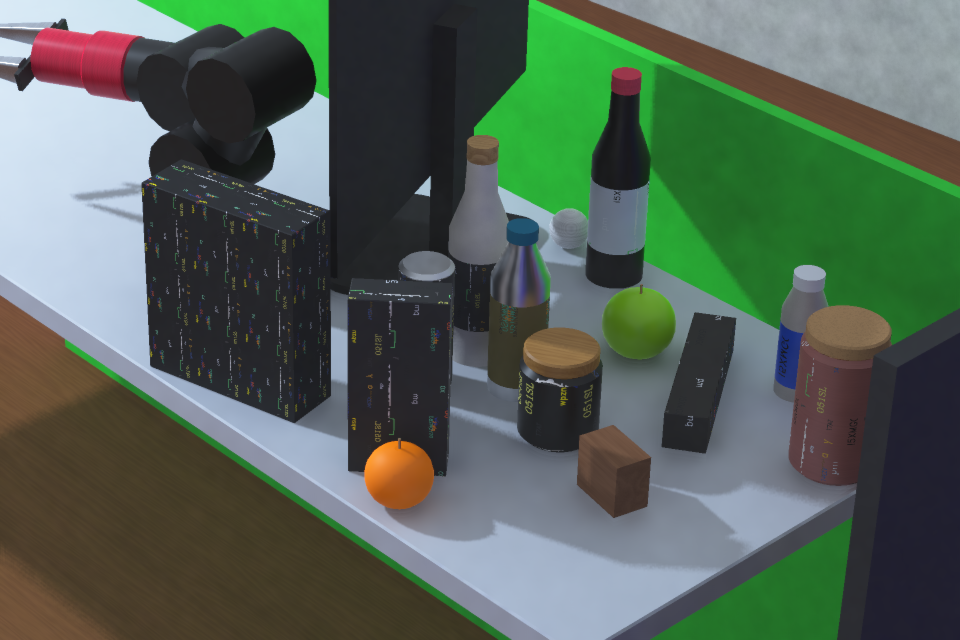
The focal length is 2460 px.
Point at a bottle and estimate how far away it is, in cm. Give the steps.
Pixel: (619, 190)
Opposite edges: (613, 288), (627, 67)
Size in the image = sqrt((627 - 613)^2 + (288 - 67)^2) = 221 px
Real size ≈ 23.7 cm
Depth = focal length * real size / size in the image = 2460 * 23.7 / 221 = 263.8 cm
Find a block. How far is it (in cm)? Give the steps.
Pixel: (613, 471)
Opposite edges: (611, 515), (616, 427)
Size in the image = sqrt((616 - 611)^2 + (515 - 427)^2) = 88 px
Real size ≈ 8.1 cm
Depth = focal length * real size / size in the image = 2460 * 8.1 / 88 = 226.4 cm
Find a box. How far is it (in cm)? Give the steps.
Pixel: (399, 368)
Opposite edges: (348, 375), (450, 378)
Size in the image = sqrt((450 - 348)^2 + (378 - 375)^2) = 102 px
Real size ≈ 9.1 cm
Depth = focal length * real size / size in the image = 2460 * 9.1 / 102 = 219.5 cm
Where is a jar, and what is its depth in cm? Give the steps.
Pixel: (559, 388)
Opposite edges: (555, 451), (563, 328)
Size in the image = sqrt((563 - 555)^2 + (451 - 328)^2) = 123 px
Real size ≈ 11.5 cm
Depth = focal length * real size / size in the image = 2460 * 11.5 / 123 = 230.0 cm
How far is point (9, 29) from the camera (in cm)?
263.4
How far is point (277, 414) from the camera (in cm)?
231.7
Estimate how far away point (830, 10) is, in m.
4.753
